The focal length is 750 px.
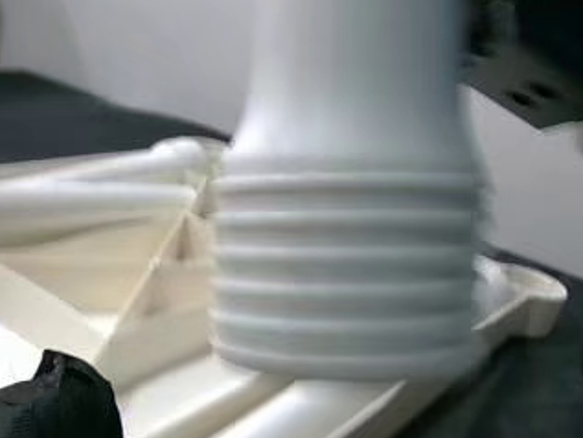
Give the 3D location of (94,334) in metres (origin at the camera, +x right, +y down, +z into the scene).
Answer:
(-0.094, 0.055, 0.355)

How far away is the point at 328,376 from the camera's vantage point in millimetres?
130

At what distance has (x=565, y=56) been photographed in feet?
0.463

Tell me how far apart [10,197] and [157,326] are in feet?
0.513

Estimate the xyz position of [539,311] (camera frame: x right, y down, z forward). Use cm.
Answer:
(17.4, 6.4, 51.1)

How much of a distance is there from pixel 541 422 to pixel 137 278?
0.805 ft

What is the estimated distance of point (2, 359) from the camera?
1.172 ft

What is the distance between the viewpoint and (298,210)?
0.423ft

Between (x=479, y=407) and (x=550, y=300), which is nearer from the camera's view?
(x=479, y=407)

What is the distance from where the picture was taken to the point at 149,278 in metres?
0.425

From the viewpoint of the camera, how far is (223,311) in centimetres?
14.0

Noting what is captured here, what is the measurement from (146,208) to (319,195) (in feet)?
1.445

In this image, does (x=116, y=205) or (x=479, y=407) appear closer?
(x=479, y=407)

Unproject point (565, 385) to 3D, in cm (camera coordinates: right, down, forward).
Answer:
(17.0, 10.2, 44.9)

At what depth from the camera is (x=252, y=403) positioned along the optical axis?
0.316 m

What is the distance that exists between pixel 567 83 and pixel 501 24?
1.8 centimetres

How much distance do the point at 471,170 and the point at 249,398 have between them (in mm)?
209

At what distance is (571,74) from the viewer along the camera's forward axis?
0.470 feet

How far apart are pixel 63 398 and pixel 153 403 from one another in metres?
0.267

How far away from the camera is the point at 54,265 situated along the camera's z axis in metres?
0.421
